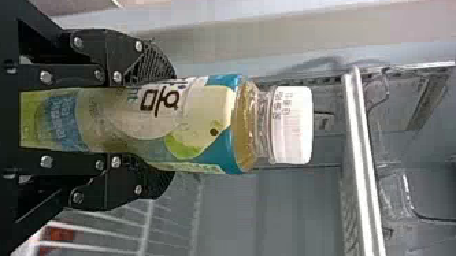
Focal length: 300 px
> What's the minimum gripper opening that fits around the white cap at (290, 111)?
Options: 33 millimeters | 20 millimeters
20 millimeters
> What would a ruler say the white cap at (290, 111) is, lengthwise?
Options: 10 millimeters | 37 millimeters | 19 millimeters
37 millimeters
